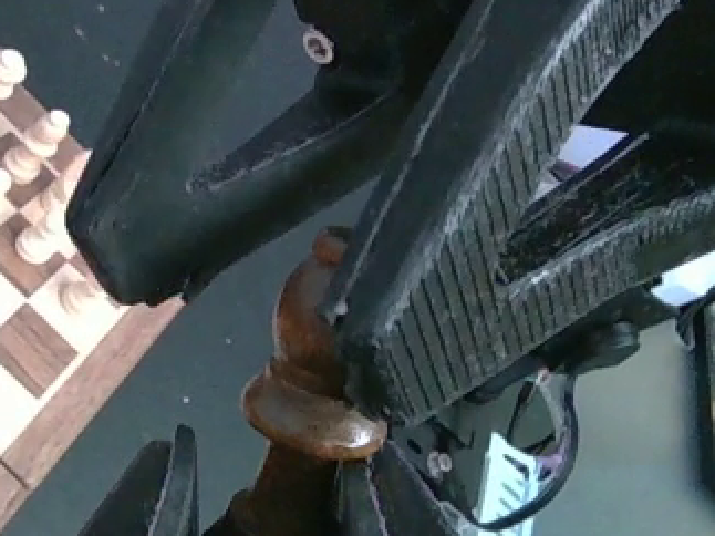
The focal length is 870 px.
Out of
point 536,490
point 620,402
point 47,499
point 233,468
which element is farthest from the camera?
point 620,402

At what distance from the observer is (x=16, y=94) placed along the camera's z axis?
1.282ft

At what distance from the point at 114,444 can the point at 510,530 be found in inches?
10.19

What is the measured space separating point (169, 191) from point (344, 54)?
0.052 m

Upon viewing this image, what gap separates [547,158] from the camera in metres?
0.079

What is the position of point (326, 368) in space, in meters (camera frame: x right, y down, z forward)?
(-0.003, 0.009, 0.082)

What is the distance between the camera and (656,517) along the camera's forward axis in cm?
65.2

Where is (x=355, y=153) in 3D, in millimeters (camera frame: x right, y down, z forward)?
(-1, -17, 130)

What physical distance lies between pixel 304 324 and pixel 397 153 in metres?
0.019

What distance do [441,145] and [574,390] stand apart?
0.609 meters

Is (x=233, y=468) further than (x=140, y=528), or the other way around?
(x=233, y=468)

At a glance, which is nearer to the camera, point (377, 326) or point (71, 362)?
point (377, 326)

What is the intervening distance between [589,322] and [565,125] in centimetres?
40.5

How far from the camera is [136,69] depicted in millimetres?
96

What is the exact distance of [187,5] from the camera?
0.315 ft

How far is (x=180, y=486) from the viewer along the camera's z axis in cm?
7.8

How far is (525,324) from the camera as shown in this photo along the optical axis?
89 mm

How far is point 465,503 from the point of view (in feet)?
1.665

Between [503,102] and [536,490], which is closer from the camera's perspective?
[503,102]

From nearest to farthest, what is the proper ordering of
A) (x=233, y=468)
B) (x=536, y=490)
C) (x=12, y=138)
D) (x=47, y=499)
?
(x=47, y=499), (x=12, y=138), (x=233, y=468), (x=536, y=490)

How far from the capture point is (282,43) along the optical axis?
23.73 inches

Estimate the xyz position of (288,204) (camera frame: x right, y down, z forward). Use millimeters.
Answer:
(-10, -9, 119)

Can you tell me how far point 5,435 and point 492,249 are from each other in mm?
283
